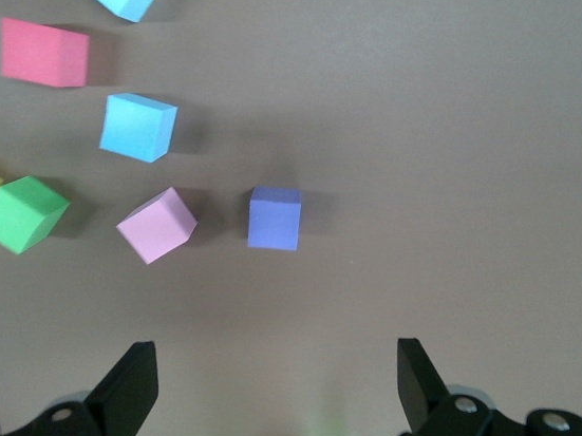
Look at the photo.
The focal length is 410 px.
The green block at (23, 211) sits 0.447 metres from the gripper's fingertips.
For alignment with the pink block at (40, 54), the direction of travel is left.
Judging by the wrist camera, the tool tip reaches alignment with the pink block at (40, 54) by moving up.
Along the tool axis, the pink block at (40, 54) sits beyond the tool tip by 0.286 metres.
